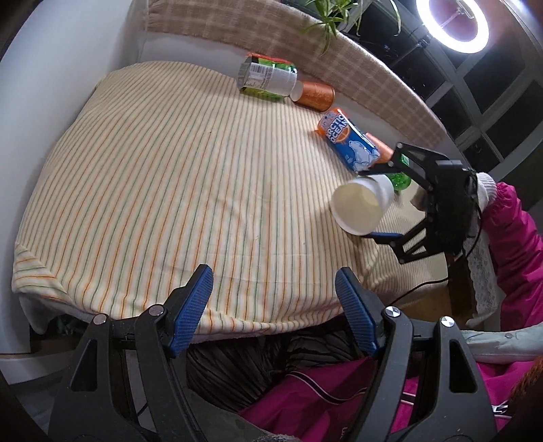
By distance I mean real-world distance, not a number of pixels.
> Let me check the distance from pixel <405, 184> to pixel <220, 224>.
About 40.8 cm.
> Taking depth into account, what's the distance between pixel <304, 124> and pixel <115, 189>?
Approximately 33.7 cm.
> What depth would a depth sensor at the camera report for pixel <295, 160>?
I'd say 30.5 cm.
